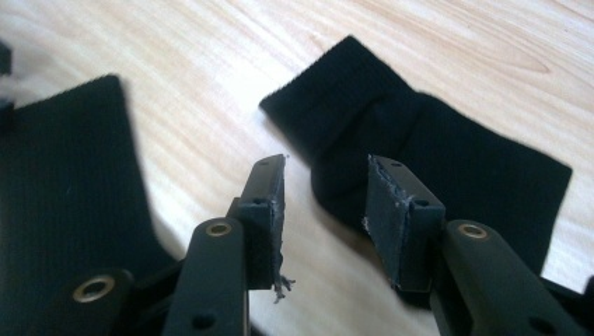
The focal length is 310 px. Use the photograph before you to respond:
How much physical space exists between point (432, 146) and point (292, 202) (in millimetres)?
78

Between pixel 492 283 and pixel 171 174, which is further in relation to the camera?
pixel 171 174

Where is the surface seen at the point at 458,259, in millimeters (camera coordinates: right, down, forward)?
(33, 19, 62)

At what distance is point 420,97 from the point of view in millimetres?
169

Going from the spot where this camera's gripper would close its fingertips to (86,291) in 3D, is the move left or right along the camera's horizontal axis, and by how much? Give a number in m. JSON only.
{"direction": "left", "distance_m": 0.047}

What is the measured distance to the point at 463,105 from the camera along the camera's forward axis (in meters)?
0.168

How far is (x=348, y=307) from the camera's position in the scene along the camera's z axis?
0.447 ft

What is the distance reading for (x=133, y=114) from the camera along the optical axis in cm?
17.5

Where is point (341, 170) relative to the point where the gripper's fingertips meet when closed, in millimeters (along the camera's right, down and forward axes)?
(13, -5, 38)

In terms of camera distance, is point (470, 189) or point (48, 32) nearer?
point (470, 189)

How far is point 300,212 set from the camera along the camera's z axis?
0.151 metres

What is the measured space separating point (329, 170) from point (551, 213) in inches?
4.26

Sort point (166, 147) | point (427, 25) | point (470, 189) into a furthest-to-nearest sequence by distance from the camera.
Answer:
point (427, 25) → point (166, 147) → point (470, 189)

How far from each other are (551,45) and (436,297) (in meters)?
0.190

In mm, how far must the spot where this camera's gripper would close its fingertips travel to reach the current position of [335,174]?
39

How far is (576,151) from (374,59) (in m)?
0.115

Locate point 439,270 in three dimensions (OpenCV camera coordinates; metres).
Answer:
(0.033, 0.024, 0.071)

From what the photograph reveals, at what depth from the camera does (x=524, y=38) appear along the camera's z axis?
181 mm

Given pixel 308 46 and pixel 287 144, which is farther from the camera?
pixel 308 46

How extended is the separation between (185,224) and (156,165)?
0.037 m

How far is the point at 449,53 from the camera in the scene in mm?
180

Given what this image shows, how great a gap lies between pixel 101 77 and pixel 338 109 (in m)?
0.142

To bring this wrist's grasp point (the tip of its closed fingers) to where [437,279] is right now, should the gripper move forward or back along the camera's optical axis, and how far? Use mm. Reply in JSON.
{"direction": "back", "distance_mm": 42}

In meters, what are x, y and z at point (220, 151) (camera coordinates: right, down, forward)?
(-0.041, -0.008, 0.164)

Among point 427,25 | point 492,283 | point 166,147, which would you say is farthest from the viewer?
point 427,25

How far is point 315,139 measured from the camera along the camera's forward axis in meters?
0.161

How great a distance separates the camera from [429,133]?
161 mm
